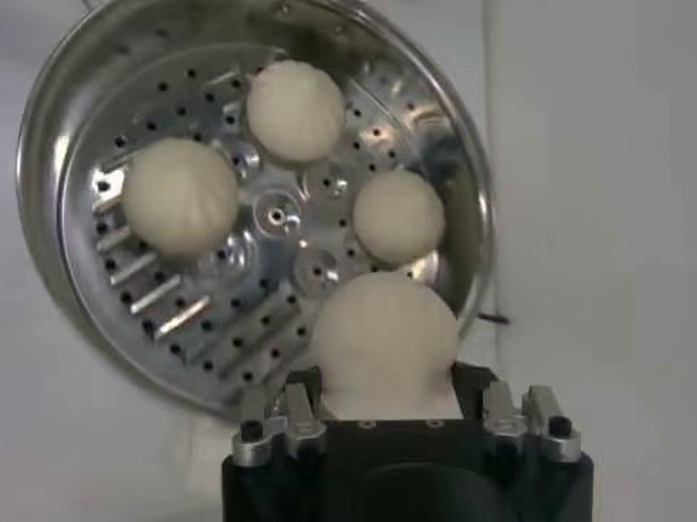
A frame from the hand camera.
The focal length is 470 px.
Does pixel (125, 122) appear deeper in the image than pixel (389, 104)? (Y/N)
N.
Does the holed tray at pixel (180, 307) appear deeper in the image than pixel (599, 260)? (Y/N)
N.
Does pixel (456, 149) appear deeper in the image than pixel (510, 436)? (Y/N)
Y.
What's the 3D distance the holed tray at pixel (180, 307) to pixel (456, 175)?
Around 22.8 cm.
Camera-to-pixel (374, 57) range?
Around 37.0 cm.
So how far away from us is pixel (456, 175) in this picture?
Around 36.9 cm.
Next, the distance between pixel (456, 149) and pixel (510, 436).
Around 26.5 cm.
